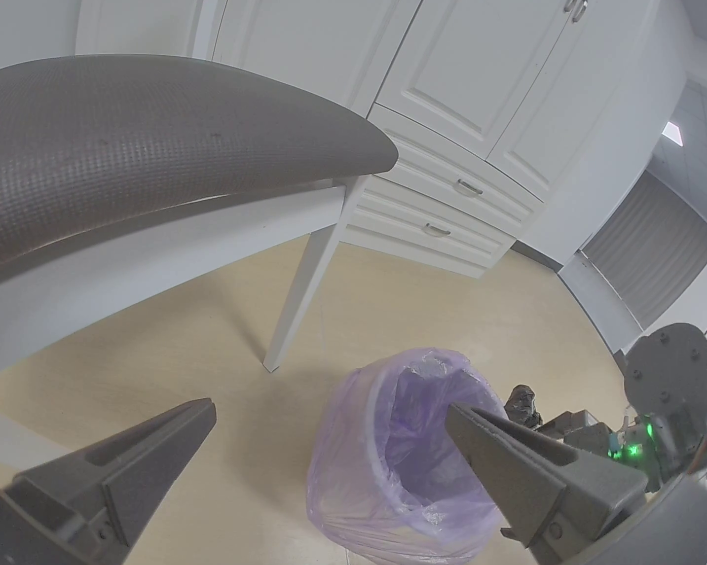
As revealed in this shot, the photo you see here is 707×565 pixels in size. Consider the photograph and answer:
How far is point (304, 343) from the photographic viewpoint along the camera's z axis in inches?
21.43

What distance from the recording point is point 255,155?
0.089 metres

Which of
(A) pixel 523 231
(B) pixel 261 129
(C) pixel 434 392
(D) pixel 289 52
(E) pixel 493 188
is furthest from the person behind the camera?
(A) pixel 523 231

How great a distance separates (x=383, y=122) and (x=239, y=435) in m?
0.757

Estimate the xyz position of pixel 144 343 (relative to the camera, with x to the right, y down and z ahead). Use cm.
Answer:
(-38.4, 11.6, 37.4)

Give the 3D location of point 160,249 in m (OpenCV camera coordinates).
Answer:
(-0.089, -0.015, 0.098)

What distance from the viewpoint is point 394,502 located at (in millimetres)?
184

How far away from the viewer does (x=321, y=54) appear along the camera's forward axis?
455mm

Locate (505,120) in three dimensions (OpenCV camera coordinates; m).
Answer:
(0.462, -0.476, 0.624)

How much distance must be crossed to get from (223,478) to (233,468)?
0.023 m

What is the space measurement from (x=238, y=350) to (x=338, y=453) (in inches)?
12.23

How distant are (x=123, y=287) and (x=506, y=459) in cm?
15.8

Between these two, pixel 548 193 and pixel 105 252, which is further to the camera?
pixel 548 193

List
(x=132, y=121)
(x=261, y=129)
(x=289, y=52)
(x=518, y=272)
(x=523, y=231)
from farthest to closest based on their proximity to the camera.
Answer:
(x=518, y=272) → (x=523, y=231) → (x=289, y=52) → (x=261, y=129) → (x=132, y=121)

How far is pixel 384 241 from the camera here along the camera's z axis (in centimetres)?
90.9

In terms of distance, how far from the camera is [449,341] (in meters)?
0.760

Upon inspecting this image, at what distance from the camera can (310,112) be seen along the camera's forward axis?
0.490ft

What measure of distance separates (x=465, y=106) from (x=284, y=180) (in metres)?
0.729

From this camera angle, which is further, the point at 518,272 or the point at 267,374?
the point at 518,272

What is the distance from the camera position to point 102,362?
31.1 cm

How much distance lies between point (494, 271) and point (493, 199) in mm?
639

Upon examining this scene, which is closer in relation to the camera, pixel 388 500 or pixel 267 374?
pixel 388 500

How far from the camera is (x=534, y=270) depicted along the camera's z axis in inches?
70.34
